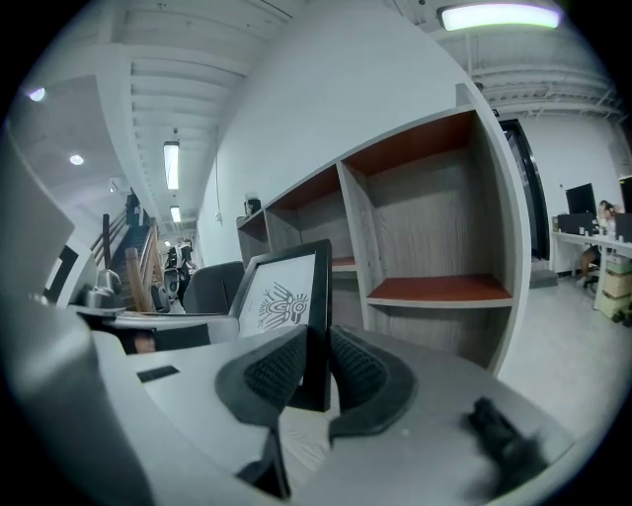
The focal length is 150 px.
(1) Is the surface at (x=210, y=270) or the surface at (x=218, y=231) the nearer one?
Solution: The surface at (x=210, y=270).
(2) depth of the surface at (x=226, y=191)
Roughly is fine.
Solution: Approximately 1198 mm.
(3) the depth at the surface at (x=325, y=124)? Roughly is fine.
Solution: Approximately 400 mm.
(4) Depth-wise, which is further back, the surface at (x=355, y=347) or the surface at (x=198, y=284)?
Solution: The surface at (x=198, y=284).
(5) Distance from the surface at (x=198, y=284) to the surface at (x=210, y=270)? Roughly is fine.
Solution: Approximately 91 mm.
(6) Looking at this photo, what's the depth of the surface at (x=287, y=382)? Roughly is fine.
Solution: Approximately 74 mm.
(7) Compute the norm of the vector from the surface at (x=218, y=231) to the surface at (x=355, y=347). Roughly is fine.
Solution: Approximately 2022 mm.
